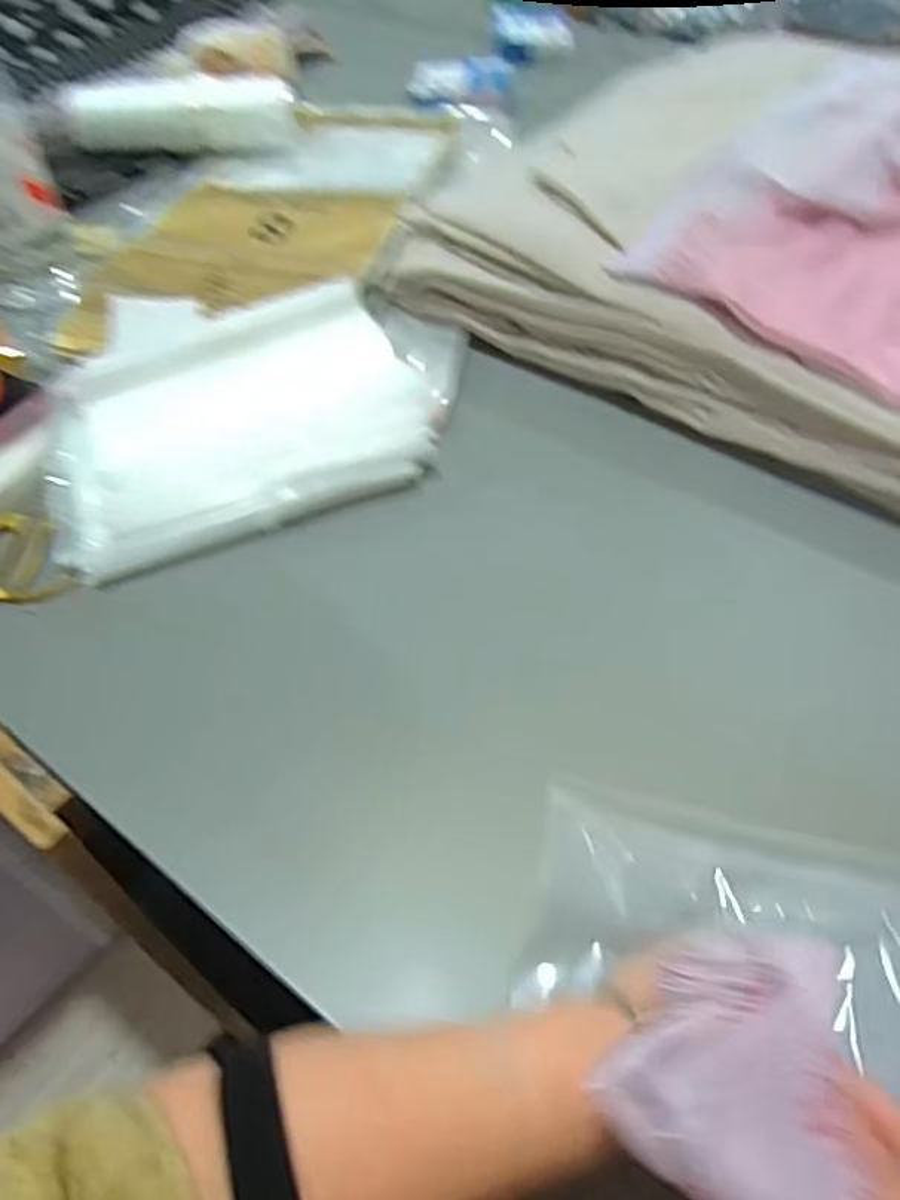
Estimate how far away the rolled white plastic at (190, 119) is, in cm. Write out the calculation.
Edges: (57, 110), (296, 116)
True span: about 26.4 cm
Span in the image = sqrt((296 - 57)^2 + (116 - 110)^2) = 239 px
Focal length: about 830 px
Distance from the camera = focal length * true span / span in the image = 830 * 26.4 / 239 = 91.7 cm
